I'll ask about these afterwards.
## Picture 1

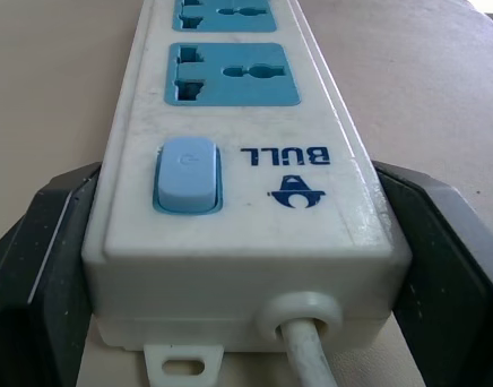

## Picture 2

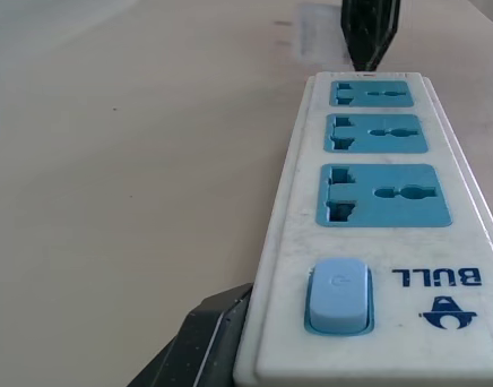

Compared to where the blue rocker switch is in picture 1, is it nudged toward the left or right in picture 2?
right
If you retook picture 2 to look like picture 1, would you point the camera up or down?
down
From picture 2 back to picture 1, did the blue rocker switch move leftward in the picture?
yes
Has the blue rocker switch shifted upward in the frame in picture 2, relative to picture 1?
no
